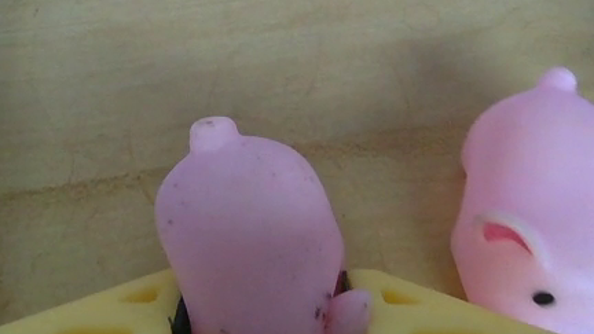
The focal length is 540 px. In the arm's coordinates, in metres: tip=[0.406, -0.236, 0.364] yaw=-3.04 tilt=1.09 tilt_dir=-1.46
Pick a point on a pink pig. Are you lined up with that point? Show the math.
Pink pig: pixel (244, 259)
Where the gripper would land if lowered straight down: (270, 261)
Error right in the image ≈ -0.003 m
Error up in the image ≈ -0.006 m
Image right, in the arm's axes = (cos(yaw), sin(yaw)) = (cos(-3.04), sin(-3.04)) = (-0.995, -0.101)
Image up, in the arm's axes = (-sin(yaw), cos(yaw)) = (0.101, -0.995)
Move = error right * image right + error up * image up = -0.003 * (-0.995, -0.101) + (-0.006) * (0.101, -0.995) = (0.002, 0.006) m
Target = tip + move = (0.406, -0.236) + (0.002, 0.006) = (0.408, -0.230) m
Distance to move = sqrt(0.002^2 + 0.006^2) = 0.006 m
Lined up (within 0.02 m)? 0.006 < 0.02, so yes
